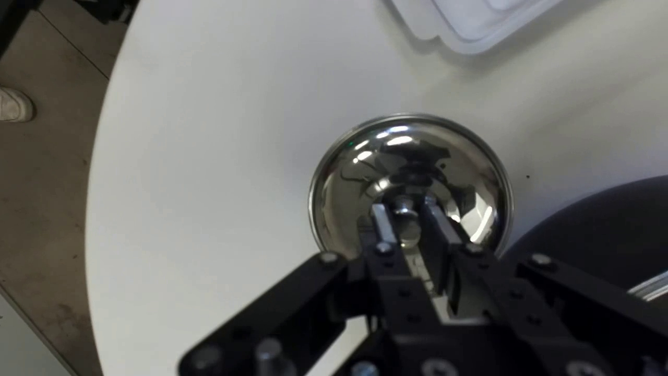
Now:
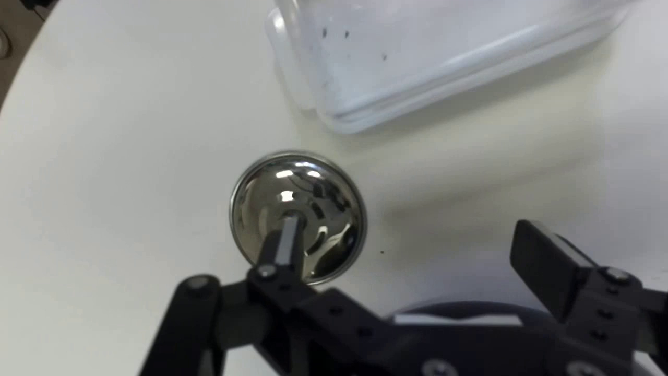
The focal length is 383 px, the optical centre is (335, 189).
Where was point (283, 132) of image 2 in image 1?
[397, 75]
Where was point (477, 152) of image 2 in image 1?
[618, 40]
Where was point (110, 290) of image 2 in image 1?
[241, 288]
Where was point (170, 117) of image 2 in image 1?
[274, 90]
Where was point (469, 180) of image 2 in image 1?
[614, 74]
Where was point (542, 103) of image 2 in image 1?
out of view
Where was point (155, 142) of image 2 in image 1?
[263, 121]
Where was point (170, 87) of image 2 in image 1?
[269, 59]
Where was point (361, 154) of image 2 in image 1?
[487, 76]
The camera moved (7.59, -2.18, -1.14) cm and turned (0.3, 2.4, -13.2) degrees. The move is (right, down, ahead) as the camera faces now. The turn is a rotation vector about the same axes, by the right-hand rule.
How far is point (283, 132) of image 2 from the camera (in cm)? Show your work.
In image 1: (397, 75)
Lens distortion: small
Without the rotation = (397, 75) rotated by (-0.3, -2.4, 13.2) degrees = (405, 93)
Disparity in x = 405 - 283 = 122 px
Pixels from centre = 405 - 335 = 70 px
Depth = (focal length * move right - pixels from centre * move ahead) / disparity = (383 * 7.59 - 70 * (-1.14)) / 122 = (2906.97 - (-79.8)) / 122 = 2986.77 / 122 = 24.5 cm
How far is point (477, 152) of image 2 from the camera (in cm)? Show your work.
In image 1: (618, 40)
Lens distortion: small
Without the rotation = (618, 40) rotated by (-0.3, -2.4, 13.2) degrees = (619, 111)
Disparity in x = 619 - 477 = 142 px
Pixels from centre = 619 - 335 = 284 px
Depth = (focal length * move right - pixels from centre * move ahead) / disparity = (383 * 7.59 - 284 * (-1.14)) / 142 = (2906.97 - (-323.76)) / 142 = 3230.73 / 142 = 22.8 cm
